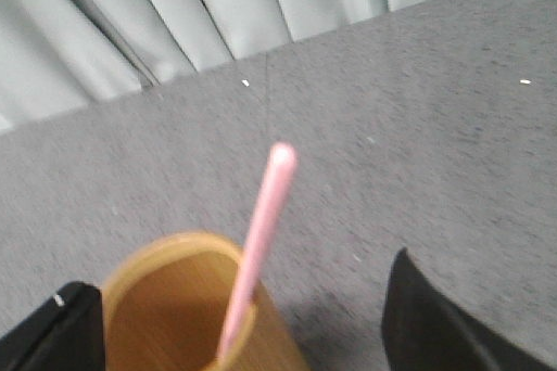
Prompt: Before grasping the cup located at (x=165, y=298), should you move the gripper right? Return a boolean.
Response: False

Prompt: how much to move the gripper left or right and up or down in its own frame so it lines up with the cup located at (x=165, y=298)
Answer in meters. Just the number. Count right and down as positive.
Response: -0.04, 0.09

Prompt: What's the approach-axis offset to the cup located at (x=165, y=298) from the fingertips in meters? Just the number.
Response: 0.14

